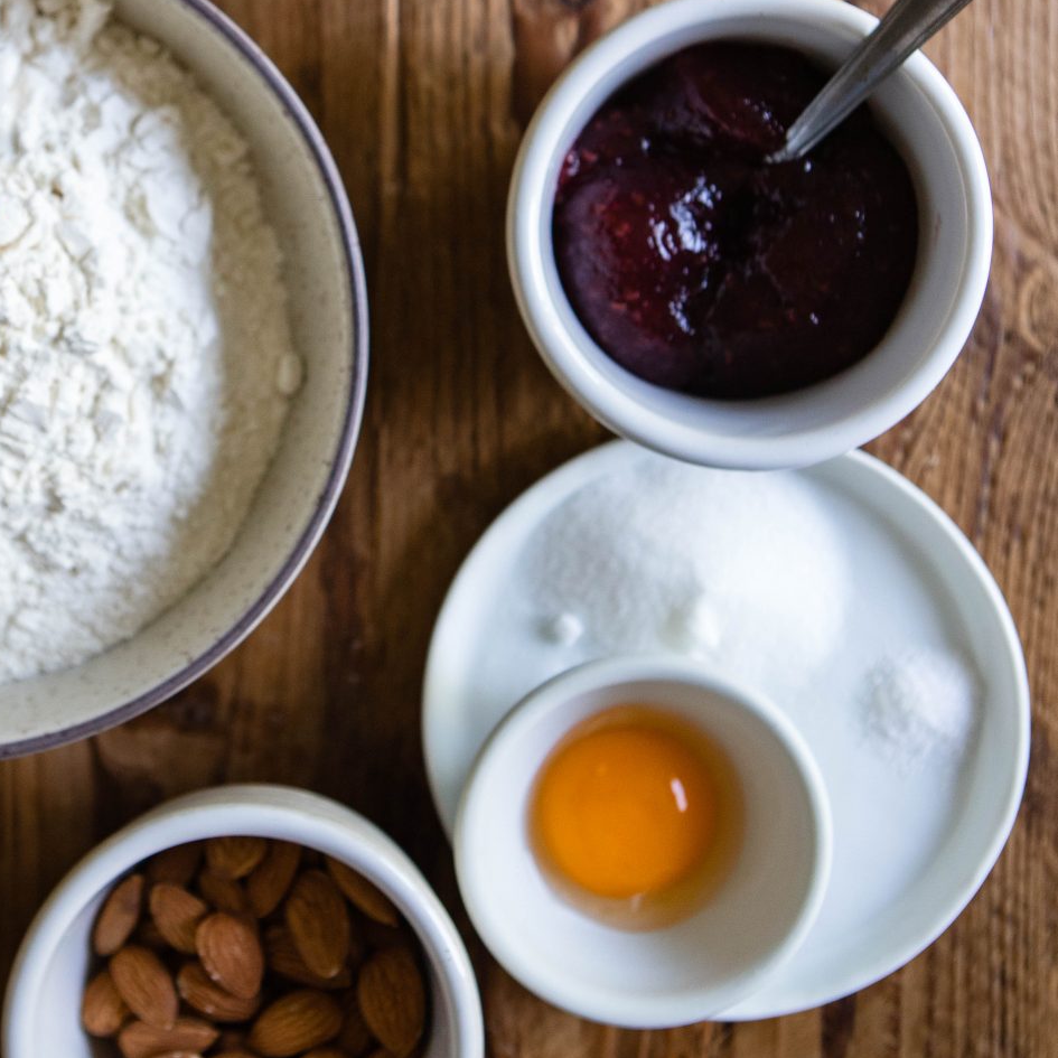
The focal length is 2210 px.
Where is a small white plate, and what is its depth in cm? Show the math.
Position in the image: (867, 794)
Opposite edges: (458, 578), (1018, 803)
Apparent span = √((1018 - 458)² + (803 - 578)²) = 604 px
Real span ≈ 13.5 cm
Depth = focal length · real span / apparent span = 2210 · 13.5 / 604 = 49.4 cm
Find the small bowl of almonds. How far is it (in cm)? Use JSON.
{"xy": [245, 1037], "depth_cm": 48.7}
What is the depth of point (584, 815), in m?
0.487
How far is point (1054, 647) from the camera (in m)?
0.501
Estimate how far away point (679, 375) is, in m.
0.443
